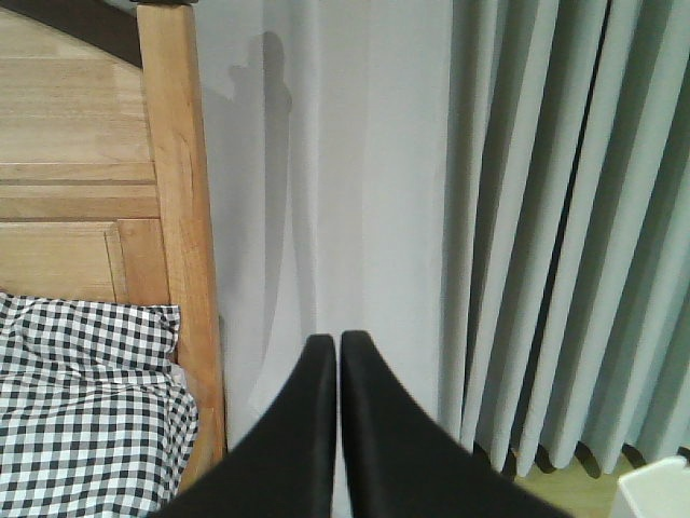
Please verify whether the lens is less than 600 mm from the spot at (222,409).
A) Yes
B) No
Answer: B
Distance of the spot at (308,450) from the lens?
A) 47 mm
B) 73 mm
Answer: B
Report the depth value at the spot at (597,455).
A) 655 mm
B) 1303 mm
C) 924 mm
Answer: B
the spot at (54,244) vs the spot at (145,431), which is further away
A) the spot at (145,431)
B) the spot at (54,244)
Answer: B
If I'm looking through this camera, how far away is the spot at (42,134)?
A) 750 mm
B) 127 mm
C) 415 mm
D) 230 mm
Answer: A
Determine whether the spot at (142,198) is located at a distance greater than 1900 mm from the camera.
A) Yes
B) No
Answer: B
